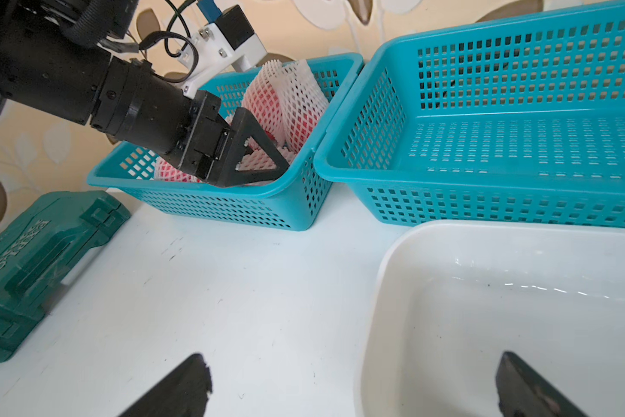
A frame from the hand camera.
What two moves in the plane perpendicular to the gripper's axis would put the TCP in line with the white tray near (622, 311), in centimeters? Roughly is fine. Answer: 20 cm right, 7 cm down.
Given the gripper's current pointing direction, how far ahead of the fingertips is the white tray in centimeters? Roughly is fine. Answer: 10 cm.
